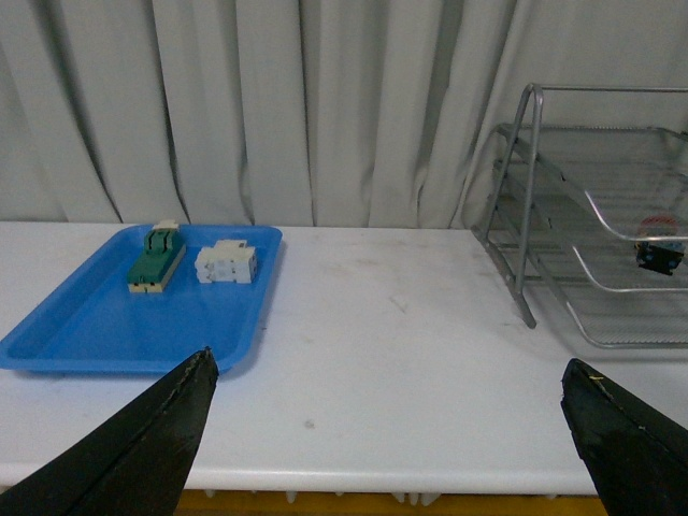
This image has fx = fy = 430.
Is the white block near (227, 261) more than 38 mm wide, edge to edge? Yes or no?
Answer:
Yes
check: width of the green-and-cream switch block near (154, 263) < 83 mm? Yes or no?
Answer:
Yes
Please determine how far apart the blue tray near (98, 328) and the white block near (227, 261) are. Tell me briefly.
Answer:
Close to 172 mm.
